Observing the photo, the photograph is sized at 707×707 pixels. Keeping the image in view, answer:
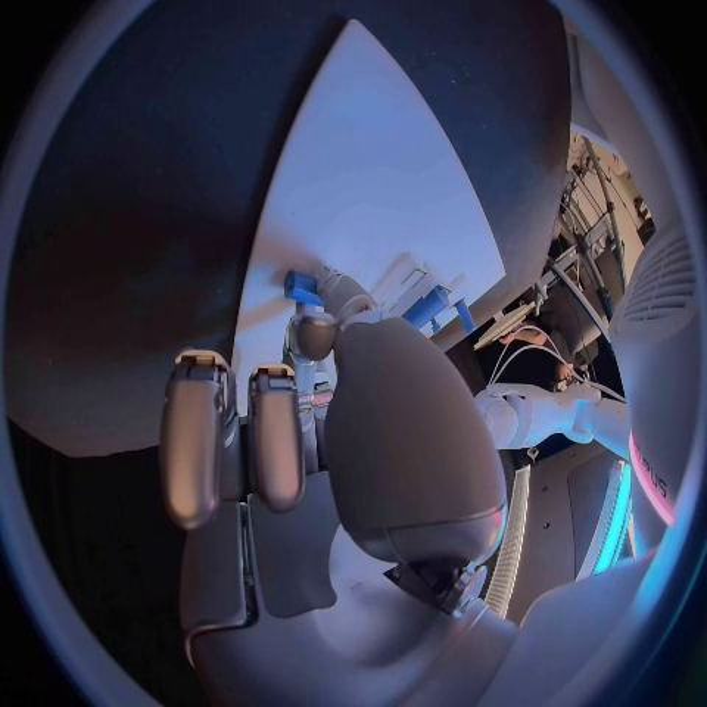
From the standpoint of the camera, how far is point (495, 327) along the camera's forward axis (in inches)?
56.58

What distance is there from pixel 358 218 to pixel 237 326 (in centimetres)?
10.2

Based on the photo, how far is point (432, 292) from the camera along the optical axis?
6.68 inches

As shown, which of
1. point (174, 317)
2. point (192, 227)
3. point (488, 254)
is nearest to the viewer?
point (192, 227)

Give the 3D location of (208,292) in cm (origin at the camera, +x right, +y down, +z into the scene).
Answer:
(-8.7, -3.0, 10.3)

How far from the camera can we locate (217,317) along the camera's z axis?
122 millimetres

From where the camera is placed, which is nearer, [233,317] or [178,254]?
[178,254]

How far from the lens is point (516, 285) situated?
403mm

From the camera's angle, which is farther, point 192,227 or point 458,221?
point 458,221

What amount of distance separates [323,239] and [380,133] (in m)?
0.06

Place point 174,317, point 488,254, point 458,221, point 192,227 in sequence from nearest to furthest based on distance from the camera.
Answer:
point 192,227
point 174,317
point 458,221
point 488,254

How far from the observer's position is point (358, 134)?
6.6cm

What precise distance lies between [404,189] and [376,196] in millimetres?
18

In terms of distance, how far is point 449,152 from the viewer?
84mm

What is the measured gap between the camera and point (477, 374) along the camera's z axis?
198.1 cm

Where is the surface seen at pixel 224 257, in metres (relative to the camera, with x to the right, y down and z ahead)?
(-0.068, -0.042, 0.091)

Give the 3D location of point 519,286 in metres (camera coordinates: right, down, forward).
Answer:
(0.487, -0.151, 0.430)

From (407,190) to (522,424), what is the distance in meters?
0.42

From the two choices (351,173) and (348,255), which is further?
(348,255)

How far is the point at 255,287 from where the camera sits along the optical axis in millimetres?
111

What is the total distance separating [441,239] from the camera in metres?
0.15

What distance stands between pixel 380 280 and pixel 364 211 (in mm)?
66

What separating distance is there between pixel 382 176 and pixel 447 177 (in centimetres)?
4.9
